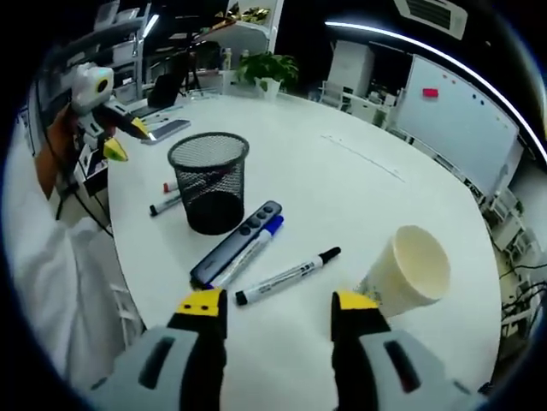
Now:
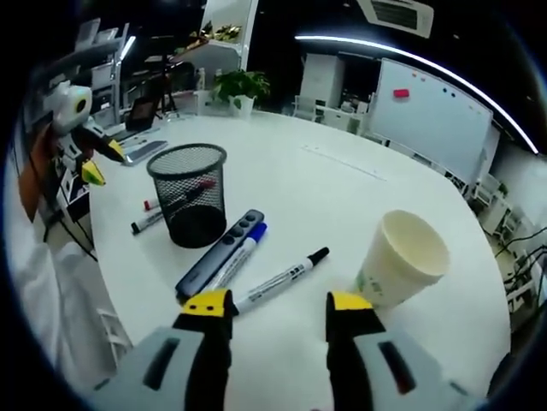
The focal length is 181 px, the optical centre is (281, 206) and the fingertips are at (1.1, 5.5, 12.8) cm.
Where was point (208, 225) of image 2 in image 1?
[225, 213]
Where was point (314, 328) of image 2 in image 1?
[316, 324]
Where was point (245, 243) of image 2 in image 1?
[261, 235]
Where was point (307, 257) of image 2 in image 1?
[318, 255]
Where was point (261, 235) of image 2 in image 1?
[277, 227]
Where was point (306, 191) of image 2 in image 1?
[325, 185]
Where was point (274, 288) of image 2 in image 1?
[283, 282]
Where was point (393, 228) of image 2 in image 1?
[402, 244]
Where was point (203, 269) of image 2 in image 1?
[218, 257]
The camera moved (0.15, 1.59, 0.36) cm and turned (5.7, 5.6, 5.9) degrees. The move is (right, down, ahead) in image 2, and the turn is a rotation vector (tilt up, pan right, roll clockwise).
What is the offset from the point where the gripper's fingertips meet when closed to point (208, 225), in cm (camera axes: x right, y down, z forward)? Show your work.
Same point in image 1: (225, 213)
Lens distortion: too large to triangulate
Estimated depth ≈ 19.0 cm
Right of the camera ≈ -8.3 cm
Down from the camera ≈ 2.2 cm
Offset = (right, down, depth) - fingertips = (-8.3, 2.2, 19.0) - (1.1, 5.5, 12.8) = (-9.4, -3.3, 6.2) cm
Between the fingers? no
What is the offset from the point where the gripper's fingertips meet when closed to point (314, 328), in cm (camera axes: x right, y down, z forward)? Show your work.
Same point in image 1: (316, 324)
Lens distortion: large, but it mostly cancels out here
Corrected for the turn = (316, 324) rotated by (-5.7, -5.6, -5.9) degrees = (313, 345)
Disparity in y = 345 - 328 = 17 px
Pixels from centre = 345 - 206 = 139 px
Depth = (focal length × move down - pixels from centre × move ahead) / disparity = (181 × 1.59 - 139 × 0.36) / 17 = (287.79 - 50.04) / 17 = 237.75 / 17 = 14.0 cm
Right of the camera ≈ 3.1 cm
Down from the camera ≈ 11.5 cm
Offset = (right, down, depth) - fingertips = (3.1, 11.5, 14.0) - (1.1, 5.5, 12.8) = (2.0, 6.0, 1.2) cm
Between the fingers? no
